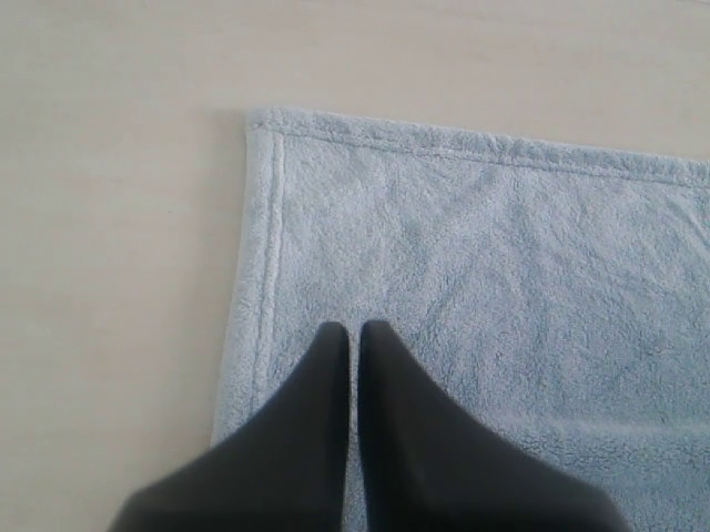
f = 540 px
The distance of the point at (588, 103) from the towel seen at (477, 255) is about 16.3 centimeters.
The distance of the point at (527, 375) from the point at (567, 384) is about 2.1 centimeters.
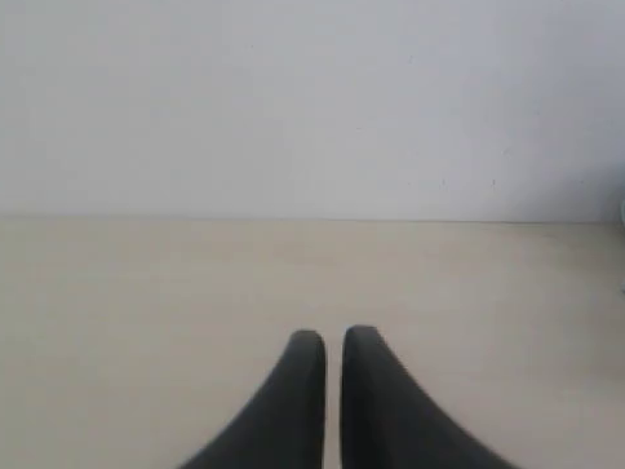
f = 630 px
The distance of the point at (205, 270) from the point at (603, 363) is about 32.7 centimeters.
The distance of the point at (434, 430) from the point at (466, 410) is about 33.9 centimeters.
